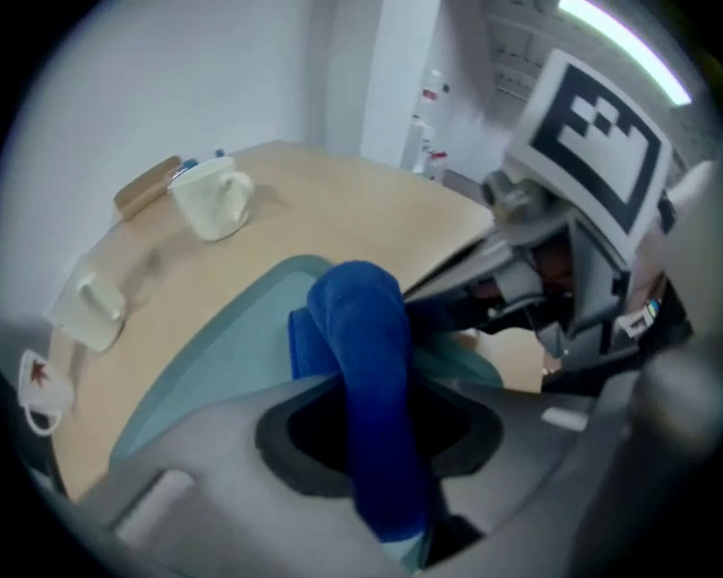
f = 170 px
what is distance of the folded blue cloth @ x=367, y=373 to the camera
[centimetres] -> The camera sees the folded blue cloth @ x=367, y=373 at a depth of 8.2 centimetres.
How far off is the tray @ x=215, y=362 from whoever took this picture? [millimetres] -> Along the camera's viewing axis, the tray @ x=215, y=362 is 107 millimetres out.
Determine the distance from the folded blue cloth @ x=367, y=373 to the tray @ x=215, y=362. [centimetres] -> The distance of the folded blue cloth @ x=367, y=373 from the tray @ x=215, y=362 is about 13.0 centimetres.
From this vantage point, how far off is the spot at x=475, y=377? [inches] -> The estimated depth of the spot at x=475, y=377 from the camera is 5.1 inches.
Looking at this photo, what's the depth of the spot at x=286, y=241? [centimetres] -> The distance between the lens and the spot at x=286, y=241 is 19.7 centimetres.
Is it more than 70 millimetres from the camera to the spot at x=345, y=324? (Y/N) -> Y
